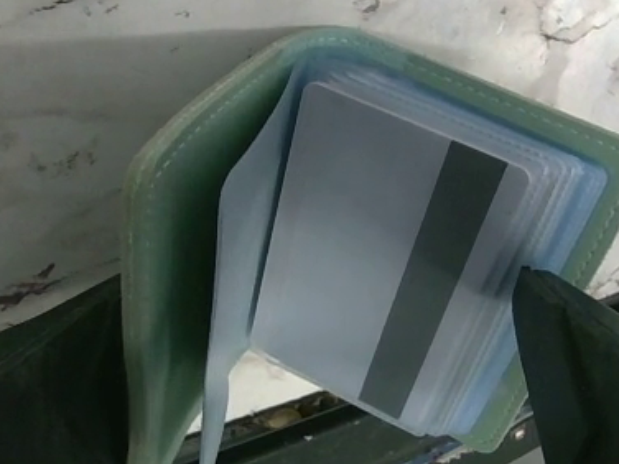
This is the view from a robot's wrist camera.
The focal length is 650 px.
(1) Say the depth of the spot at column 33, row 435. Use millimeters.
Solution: 98 mm.
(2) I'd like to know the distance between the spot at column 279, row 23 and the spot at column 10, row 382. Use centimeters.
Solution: 9.1 cm.
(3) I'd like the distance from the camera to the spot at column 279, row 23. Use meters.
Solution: 0.143 m.
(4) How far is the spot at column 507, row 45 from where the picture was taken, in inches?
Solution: 7.3 in.
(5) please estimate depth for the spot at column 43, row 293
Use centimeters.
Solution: 15.6 cm.
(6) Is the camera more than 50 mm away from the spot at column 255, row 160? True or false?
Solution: True.
